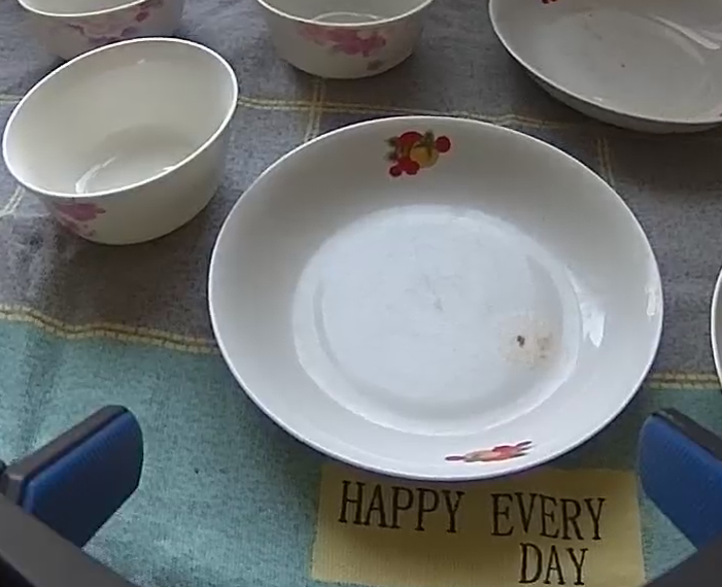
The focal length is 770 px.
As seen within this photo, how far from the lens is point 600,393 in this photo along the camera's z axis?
27.9 cm

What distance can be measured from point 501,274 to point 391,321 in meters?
0.055

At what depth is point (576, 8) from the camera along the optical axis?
46.4cm

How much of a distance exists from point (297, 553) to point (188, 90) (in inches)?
8.78

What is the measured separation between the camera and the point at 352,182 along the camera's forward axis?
1.158 ft

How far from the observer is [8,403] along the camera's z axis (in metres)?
0.297

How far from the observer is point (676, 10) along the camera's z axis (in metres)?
0.455

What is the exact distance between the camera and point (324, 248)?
0.340 meters

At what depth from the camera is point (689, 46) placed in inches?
17.45

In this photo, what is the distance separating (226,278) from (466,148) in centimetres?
13.3

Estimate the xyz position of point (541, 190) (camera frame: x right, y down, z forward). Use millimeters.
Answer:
(83, -47, 346)

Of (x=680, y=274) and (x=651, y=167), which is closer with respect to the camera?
(x=680, y=274)

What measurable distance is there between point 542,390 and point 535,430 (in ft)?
0.083

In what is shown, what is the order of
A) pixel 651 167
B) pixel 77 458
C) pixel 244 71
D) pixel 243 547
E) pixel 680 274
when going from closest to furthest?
pixel 77 458
pixel 243 547
pixel 680 274
pixel 651 167
pixel 244 71

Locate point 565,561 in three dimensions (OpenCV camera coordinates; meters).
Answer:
(0.074, 0.099, 0.263)

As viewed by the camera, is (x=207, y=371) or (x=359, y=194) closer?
(x=207, y=371)

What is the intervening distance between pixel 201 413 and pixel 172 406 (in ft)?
0.041

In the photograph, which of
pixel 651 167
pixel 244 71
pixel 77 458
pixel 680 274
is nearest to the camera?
pixel 77 458

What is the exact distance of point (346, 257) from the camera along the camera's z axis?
0.339 meters

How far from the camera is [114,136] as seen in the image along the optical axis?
371 mm

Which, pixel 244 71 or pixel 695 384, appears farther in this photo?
pixel 244 71

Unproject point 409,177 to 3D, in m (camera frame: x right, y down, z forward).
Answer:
(0.023, -0.055, 0.361)

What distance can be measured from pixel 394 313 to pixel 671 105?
0.218 m
